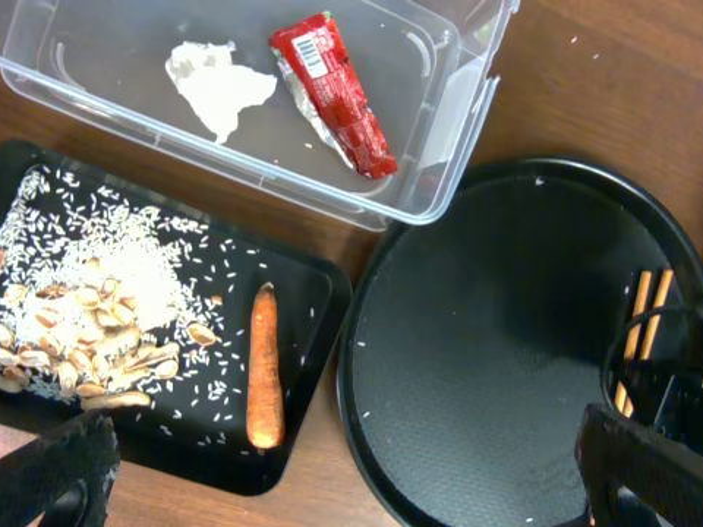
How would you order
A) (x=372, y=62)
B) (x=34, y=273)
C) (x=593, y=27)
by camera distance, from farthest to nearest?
1. (x=593, y=27)
2. (x=372, y=62)
3. (x=34, y=273)

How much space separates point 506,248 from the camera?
42.5cm

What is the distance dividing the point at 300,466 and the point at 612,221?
1.179 ft

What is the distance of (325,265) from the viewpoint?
1.274ft

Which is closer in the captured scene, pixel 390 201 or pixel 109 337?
pixel 109 337

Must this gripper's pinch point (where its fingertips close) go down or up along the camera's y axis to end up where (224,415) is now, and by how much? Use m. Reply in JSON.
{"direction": "down", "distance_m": 0.089}

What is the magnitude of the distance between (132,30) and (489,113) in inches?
11.97

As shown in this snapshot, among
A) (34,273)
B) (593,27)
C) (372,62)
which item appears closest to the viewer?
(34,273)

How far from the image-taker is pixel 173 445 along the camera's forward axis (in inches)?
14.80

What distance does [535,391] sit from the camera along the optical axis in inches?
17.00

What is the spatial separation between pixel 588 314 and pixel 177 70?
1.321 ft

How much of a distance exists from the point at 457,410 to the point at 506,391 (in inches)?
1.90

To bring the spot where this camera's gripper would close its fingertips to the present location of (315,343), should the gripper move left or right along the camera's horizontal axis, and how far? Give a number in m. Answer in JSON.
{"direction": "left", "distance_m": 0.029}

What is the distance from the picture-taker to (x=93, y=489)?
8.7 centimetres

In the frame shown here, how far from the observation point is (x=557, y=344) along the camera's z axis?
1.428 ft

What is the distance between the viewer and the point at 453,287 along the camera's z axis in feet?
1.365

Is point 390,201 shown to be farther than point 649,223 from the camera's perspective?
No

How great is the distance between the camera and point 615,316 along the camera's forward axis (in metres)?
0.446

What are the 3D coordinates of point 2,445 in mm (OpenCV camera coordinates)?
(-266, 139, 358)

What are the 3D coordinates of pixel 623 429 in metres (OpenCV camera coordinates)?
(0.047, 0.029, 0.081)

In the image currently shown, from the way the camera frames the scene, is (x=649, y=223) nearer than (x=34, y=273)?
No

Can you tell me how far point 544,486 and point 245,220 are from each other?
0.361 metres

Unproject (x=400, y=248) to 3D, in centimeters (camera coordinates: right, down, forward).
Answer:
(4.2, -1.3, 40.6)

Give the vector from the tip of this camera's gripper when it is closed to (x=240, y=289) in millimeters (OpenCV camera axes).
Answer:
(-88, -13, 288)

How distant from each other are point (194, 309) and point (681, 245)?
443 millimetres

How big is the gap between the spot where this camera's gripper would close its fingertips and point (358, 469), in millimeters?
324

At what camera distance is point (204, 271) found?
0.377 meters
